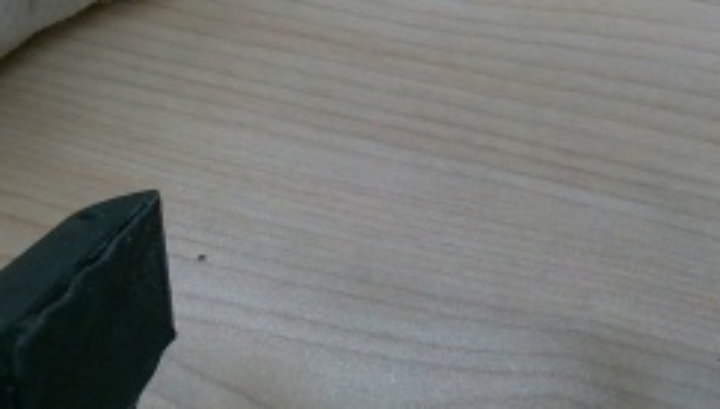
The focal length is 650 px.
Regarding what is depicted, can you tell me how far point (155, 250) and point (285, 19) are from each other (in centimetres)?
9.2

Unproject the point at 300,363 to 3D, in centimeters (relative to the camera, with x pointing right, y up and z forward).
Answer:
(-1.1, -2.9, 12.2)

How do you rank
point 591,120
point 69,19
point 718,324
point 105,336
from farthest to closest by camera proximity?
1. point 69,19
2. point 591,120
3. point 718,324
4. point 105,336

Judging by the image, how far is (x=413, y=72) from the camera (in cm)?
15.2

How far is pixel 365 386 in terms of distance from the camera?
0.392 ft

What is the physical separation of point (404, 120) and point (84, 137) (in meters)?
0.073

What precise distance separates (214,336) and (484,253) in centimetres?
5.5

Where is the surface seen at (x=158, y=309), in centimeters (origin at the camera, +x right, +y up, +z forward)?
(-2.7, -1.4, 8.9)

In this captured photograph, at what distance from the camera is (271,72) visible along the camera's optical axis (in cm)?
15.5

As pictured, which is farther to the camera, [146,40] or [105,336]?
[146,40]

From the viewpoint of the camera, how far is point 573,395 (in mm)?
116

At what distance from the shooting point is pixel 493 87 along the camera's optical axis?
0.486 ft

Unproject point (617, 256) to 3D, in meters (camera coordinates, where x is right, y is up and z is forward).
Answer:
(0.052, -0.010, 0.127)

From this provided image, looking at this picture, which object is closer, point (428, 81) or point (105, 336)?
point (105, 336)

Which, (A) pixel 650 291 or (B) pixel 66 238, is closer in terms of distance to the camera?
(B) pixel 66 238

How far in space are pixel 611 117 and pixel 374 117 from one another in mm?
54

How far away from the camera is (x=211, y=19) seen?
0.164 m

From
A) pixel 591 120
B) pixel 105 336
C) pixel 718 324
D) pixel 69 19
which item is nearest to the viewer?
pixel 105 336

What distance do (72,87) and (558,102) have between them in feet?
0.378

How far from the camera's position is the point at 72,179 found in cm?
14.5

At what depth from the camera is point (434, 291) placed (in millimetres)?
127

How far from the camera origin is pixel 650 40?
151 millimetres

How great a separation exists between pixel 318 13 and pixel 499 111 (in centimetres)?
5.3
